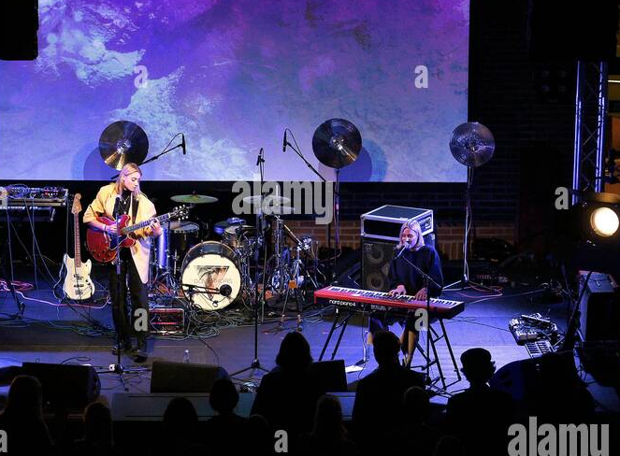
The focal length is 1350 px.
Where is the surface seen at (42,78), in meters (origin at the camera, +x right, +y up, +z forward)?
(-2.89, 1.61, 14.53)

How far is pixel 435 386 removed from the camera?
431 inches

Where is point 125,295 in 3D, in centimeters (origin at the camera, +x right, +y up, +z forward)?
(-159, -58, 1160)

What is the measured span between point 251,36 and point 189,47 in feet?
2.20

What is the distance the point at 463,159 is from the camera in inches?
549

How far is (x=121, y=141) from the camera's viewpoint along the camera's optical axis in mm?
13240

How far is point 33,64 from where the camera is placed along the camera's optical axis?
47.5 ft

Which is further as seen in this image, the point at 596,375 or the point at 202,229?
the point at 202,229

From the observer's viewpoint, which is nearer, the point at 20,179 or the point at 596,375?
the point at 596,375

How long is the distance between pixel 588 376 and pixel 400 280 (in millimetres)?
1769

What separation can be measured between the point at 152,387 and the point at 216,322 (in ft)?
10.6

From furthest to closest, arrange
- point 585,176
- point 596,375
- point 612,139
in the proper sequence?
point 612,139 > point 585,176 > point 596,375

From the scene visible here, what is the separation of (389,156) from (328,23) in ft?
5.22

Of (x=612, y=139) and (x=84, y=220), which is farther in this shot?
(x=612, y=139)

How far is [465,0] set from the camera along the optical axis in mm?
14510

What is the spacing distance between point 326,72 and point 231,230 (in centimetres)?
256

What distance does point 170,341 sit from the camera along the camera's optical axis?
12271 mm

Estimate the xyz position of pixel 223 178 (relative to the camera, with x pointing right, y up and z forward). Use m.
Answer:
(-0.94, 0.53, 14.69)

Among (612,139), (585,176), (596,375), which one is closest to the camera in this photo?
(596,375)

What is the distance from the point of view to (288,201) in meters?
14.3

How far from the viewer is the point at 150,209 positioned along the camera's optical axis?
11.6m

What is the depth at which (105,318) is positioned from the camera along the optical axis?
42.6 ft

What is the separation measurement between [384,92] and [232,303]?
3.21 metres
